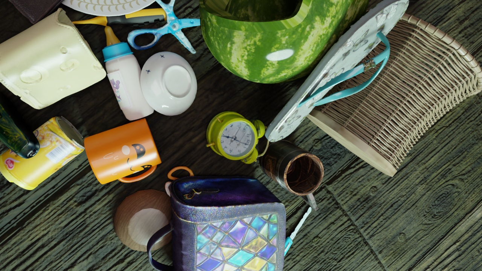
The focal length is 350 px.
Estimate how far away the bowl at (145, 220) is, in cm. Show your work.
Opposite edges: (142, 190), (142, 251)
Actual size ≈ 10.8 cm
Apparent size = 251 − 190 = 61 px
Depth = focal length × actual size / apparent size = 350 × 10.8 / 61 = 62.0 cm
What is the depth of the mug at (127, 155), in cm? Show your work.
Opposite edges: (90, 165), (155, 143)
Actual size ≈ 11.2 cm
Apparent size = √((155 − 90)² + (165 − 143)²) = 69 px
Depth = focal length × actual size / apparent size = 350 × 11.2 / 69 = 56.8 cm
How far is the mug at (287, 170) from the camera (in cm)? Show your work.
Opposite edges: (259, 164), (316, 206)
Actual size ≈ 13.0 cm
Apparent size = √((316 − 259)² + (206 − 164)²) = 71 px
Depth = focal length × actual size / apparent size = 350 × 13.0 / 71 = 64.1 cm
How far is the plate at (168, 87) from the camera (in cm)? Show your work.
Opposite edges: (168, 51), (168, 115)
Actual size ≈ 10.3 cm
Apparent size = 115 − 51 = 64 px
Depth = focal length × actual size / apparent size = 350 × 10.3 / 64 = 56.3 cm
